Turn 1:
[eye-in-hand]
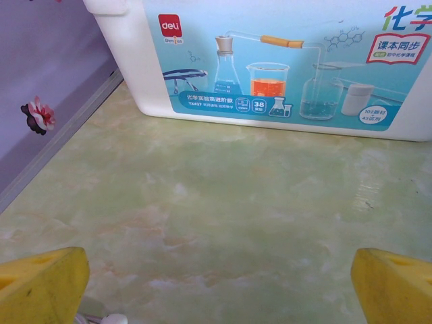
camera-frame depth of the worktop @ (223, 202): 20 centimetres
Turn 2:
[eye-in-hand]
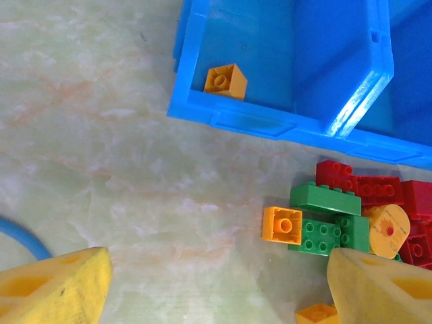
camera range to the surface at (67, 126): 23 centimetres
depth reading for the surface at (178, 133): 26 centimetres
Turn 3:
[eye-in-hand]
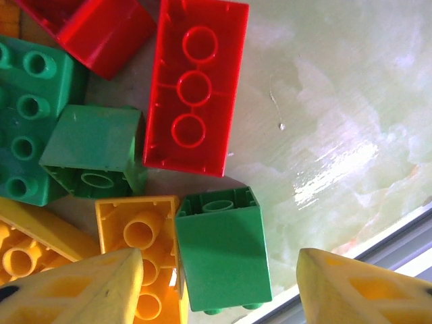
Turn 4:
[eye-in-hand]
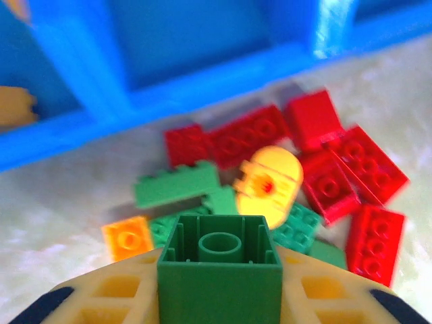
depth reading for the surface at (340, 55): 20 centimetres
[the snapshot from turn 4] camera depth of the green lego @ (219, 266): 7 centimetres
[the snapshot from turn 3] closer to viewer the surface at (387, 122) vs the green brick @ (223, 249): the green brick @ (223, 249)
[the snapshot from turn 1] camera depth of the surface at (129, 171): 23 centimetres
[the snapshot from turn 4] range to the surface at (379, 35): 19 centimetres
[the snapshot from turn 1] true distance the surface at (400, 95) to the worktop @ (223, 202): 15 centimetres
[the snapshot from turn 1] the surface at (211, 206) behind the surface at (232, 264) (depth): 3 centimetres
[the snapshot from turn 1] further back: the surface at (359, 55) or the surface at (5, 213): the surface at (5, 213)
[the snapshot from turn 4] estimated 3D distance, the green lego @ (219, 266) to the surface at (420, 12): 23 centimetres
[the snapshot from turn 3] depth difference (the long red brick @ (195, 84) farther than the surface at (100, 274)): 3 centimetres
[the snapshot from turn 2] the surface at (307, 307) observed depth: 26 centimetres
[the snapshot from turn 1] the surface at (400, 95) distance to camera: 18 centimetres
